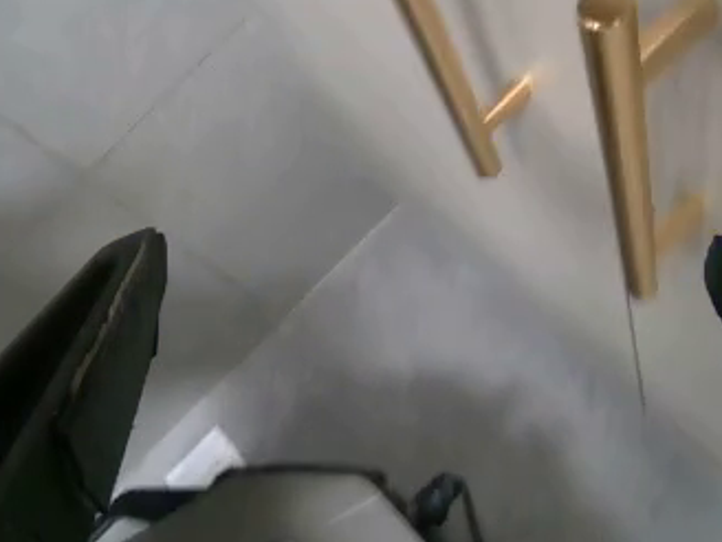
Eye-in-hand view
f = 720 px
How much distance lies between the spot at pixel x=73, y=16 and the spot at pixel x=524, y=488, point to point? (Unit: millimeters) Roughly 628 millimeters
The spot at pixel x=309, y=516: how much farther than the spot at pixel x=73, y=16? (Unit: millimeters) Roughly 109 millimeters
Could you estimate how far the spot at pixel x=657, y=479 is from the camera? (Unit: millimeters) Roughly 728 millimeters
At what distance from the camera does the spot at pixel x=524, y=488 appear? (Unit: millimeters) Roughly 789 millimeters
